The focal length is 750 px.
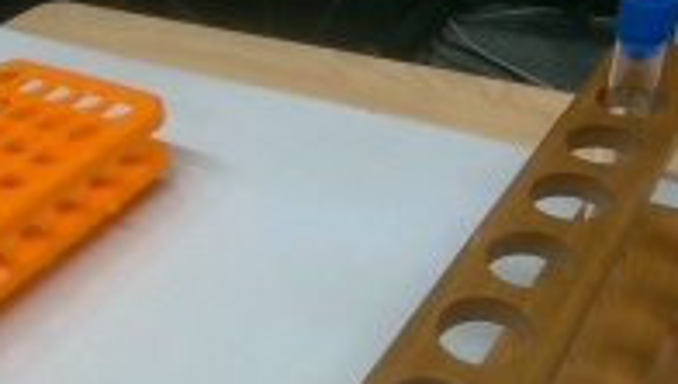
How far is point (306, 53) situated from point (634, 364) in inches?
13.95

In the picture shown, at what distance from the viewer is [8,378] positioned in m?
0.287

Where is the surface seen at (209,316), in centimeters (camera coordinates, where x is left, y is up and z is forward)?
(5.5, -5.3, 31.1)

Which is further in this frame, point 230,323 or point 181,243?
point 181,243

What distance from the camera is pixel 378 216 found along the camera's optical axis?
36.0 centimetres

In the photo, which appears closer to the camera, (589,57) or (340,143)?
(340,143)

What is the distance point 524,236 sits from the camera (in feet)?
0.692

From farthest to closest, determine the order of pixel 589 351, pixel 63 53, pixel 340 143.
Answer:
pixel 63 53 → pixel 340 143 → pixel 589 351

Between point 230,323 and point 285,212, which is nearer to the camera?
point 230,323

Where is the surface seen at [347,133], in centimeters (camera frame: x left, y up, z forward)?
(-0.3, 3.2, 42.2)

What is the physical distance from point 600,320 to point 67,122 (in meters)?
0.253

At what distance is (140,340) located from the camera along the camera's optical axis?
0.985 ft

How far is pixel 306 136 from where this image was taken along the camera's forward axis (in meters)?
0.423

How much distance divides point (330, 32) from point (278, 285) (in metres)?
1.463

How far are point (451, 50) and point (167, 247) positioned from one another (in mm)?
1641

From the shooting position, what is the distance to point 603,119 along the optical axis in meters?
0.254

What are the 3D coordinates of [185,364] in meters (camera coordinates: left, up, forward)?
(0.061, -0.068, 0.288)

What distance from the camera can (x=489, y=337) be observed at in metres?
0.293

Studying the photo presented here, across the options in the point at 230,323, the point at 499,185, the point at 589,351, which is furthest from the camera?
the point at 499,185

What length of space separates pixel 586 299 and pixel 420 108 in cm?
29.8

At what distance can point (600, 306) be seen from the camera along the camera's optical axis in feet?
0.931

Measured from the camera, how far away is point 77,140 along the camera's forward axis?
356 mm

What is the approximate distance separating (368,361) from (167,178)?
0.168 meters
